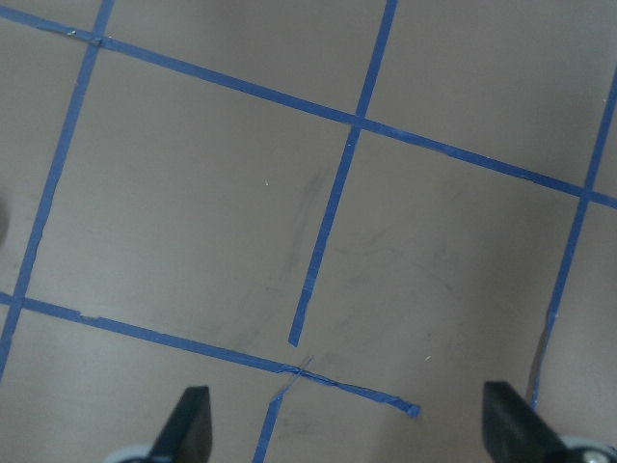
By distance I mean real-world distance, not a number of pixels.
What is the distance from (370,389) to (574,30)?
39.5 cm

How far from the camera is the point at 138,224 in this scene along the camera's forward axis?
0.400 meters

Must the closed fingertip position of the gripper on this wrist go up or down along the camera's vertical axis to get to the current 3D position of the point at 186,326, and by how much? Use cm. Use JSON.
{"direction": "down", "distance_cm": 2.7}

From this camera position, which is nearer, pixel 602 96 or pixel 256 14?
pixel 256 14

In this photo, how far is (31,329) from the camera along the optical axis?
0.395 m

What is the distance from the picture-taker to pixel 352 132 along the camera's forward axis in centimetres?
41.3

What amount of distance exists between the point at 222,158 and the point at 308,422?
257mm

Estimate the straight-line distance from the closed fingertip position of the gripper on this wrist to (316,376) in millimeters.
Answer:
270

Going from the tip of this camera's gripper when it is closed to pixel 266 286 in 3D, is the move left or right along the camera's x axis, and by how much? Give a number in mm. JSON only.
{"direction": "left", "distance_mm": 52}

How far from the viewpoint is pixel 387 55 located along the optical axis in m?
0.413

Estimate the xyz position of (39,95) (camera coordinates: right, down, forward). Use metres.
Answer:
(-0.235, -0.120, 0.388)

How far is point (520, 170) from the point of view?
0.429 m

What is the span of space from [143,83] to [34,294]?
21.0 cm

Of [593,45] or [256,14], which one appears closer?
[256,14]

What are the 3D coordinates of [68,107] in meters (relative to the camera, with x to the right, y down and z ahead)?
(-0.210, -0.110, 0.390)

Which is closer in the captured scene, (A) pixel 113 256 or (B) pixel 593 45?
(A) pixel 113 256

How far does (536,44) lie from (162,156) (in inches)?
14.40

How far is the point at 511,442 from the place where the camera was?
12.4 centimetres

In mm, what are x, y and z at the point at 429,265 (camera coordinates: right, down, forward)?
(114, 31, 425)

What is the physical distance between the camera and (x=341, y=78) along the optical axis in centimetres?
41.0

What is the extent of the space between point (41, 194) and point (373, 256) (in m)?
0.301

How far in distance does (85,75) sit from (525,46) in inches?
15.95

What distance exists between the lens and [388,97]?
0.415 meters

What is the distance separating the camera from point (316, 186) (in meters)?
0.412

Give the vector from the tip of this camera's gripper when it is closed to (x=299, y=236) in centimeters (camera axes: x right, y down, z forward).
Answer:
(-2.2, -5.4, 25.2)
